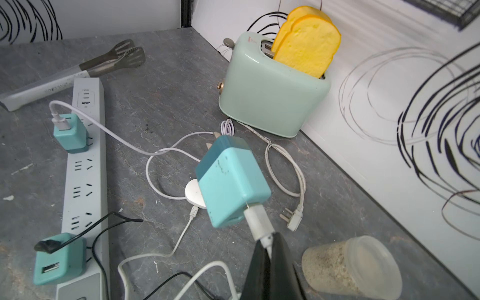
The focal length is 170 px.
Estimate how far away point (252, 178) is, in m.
0.099
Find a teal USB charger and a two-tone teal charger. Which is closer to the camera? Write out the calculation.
Teal USB charger: at (60, 266), depth ≈ 17.5 cm
Two-tone teal charger: at (232, 182), depth ≈ 9.6 cm
Comparison: 9.6 < 17.5
Closer: two-tone teal charger
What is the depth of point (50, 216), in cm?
20.4
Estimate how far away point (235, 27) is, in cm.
58.5
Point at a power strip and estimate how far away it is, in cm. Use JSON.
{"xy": [85, 182], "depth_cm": 23.7}
